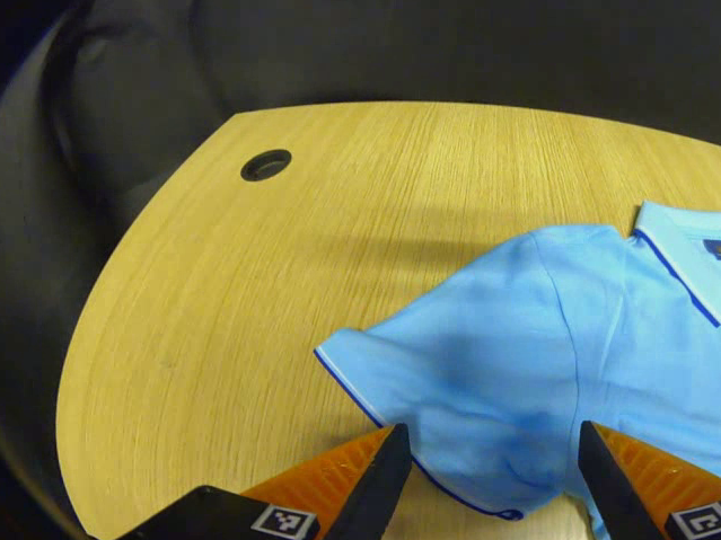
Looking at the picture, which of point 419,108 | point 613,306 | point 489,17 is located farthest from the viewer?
point 419,108

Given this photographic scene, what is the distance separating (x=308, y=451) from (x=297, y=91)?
428mm

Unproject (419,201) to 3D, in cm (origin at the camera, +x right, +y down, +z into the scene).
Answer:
(4.3, -5.9, 26.8)

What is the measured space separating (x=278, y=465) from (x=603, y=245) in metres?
0.250

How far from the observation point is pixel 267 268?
25.7 cm

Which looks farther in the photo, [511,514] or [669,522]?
[511,514]

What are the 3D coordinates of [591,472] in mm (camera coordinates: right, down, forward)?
(80, 91, 97)

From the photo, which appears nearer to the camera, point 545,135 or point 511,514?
point 511,514

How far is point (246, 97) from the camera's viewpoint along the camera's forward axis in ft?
1.400

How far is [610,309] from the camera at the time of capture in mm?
171

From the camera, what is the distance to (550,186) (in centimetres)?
25.4

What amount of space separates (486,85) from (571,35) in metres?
0.113

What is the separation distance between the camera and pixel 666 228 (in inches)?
7.54

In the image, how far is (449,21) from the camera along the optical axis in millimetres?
271

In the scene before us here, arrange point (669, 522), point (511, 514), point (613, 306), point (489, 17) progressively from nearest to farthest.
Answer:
1. point (669, 522)
2. point (511, 514)
3. point (613, 306)
4. point (489, 17)

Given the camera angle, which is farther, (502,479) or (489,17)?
(489,17)

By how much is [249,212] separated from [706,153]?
0.489 metres

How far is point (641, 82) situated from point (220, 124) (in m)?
0.537

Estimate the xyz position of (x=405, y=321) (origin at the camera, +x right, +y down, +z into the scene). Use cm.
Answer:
(2.5, 3.4, 20.5)

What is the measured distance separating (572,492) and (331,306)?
0.181 metres

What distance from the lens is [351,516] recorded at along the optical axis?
3.22 inches

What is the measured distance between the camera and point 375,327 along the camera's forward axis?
8.15 inches

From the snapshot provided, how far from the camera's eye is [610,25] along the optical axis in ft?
0.670
